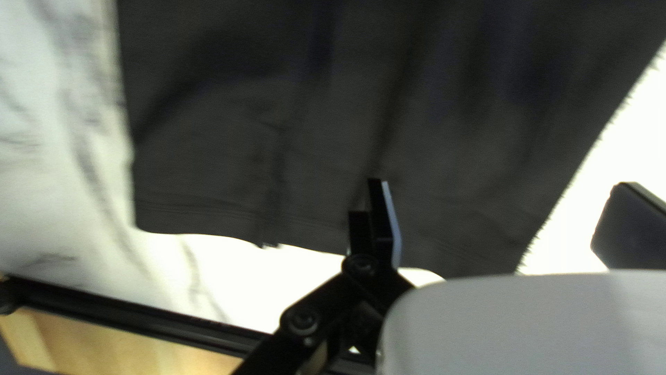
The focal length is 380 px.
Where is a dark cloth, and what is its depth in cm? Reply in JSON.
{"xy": [449, 98], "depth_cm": 17.9}
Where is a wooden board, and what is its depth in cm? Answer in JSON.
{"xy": [63, 345], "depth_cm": 39.7}
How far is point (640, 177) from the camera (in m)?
0.191
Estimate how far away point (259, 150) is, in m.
0.206
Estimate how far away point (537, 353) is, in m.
0.062
